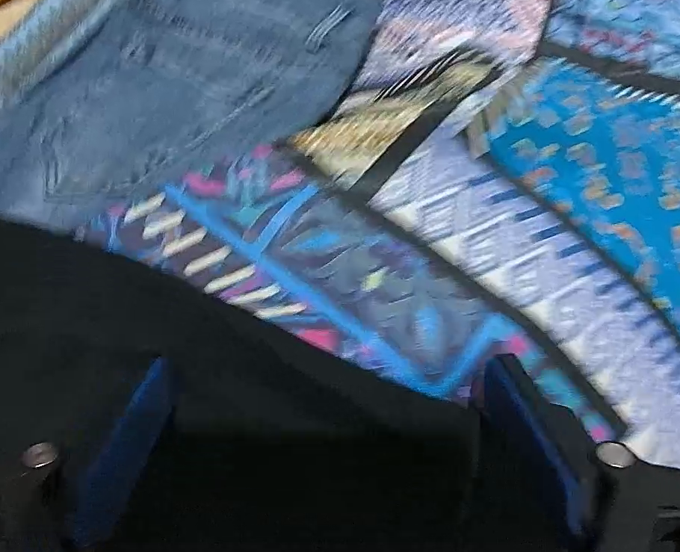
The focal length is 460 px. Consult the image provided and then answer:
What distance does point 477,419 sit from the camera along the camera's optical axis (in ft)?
0.380

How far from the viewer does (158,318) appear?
130 millimetres

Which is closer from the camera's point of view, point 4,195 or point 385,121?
point 385,121

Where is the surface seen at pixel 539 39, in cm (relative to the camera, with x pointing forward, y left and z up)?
(33.7, -17.6, 20.2)

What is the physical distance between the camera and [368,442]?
0.372 ft

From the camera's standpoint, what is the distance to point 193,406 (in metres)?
0.116

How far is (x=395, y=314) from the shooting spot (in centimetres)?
13.5

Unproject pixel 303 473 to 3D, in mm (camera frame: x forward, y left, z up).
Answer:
(110, 9, -51)

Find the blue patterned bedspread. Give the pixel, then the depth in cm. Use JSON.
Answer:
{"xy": [640, 197], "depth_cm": 17.4}

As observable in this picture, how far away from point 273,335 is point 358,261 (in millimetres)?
34

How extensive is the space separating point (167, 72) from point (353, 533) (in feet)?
0.938

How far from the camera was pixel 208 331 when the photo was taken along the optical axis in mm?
129

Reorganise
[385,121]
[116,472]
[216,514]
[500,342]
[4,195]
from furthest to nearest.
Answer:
[4,195] > [385,121] > [500,342] > [216,514] > [116,472]

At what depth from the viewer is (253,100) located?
0.850 feet

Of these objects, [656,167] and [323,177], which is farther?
[656,167]

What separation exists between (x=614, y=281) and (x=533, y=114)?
0.241ft

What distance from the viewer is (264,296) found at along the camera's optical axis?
0.442 feet

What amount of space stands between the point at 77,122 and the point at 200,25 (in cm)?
11.3
